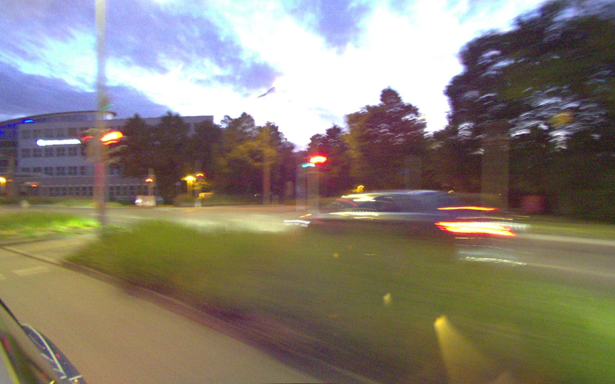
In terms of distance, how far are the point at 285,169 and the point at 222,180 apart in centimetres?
1349

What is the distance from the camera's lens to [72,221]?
12662 millimetres

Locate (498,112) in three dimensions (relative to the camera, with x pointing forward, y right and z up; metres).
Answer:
(17.16, 10.50, 4.11)

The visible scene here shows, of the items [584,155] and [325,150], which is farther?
[325,150]

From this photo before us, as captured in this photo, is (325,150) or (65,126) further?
(65,126)

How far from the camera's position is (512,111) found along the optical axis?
1670 cm

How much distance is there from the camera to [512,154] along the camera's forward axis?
81.4ft

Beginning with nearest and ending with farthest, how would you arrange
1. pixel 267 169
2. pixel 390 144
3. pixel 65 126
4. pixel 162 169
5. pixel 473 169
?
1. pixel 473 169
2. pixel 390 144
3. pixel 267 169
4. pixel 162 169
5. pixel 65 126

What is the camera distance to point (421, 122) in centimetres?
3014

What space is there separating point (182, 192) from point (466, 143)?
39152mm

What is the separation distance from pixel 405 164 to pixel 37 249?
78.7 feet

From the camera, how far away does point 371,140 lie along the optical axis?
28.4 meters

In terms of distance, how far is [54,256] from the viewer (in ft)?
24.6

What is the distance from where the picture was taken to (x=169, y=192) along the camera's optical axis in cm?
4645

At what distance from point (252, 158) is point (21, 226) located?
29464mm

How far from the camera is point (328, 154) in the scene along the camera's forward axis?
50.6 metres

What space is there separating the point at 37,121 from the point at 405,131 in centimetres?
7456

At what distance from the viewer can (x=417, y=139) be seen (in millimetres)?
25980

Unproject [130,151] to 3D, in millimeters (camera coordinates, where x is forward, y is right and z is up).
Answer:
(44407, -23901, 5265)

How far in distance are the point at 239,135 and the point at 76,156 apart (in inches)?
1661

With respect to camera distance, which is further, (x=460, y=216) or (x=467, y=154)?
(x=467, y=154)

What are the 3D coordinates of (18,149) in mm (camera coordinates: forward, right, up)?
(63988, -56859, 8101)

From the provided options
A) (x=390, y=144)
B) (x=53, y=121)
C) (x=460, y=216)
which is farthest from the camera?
(x=53, y=121)
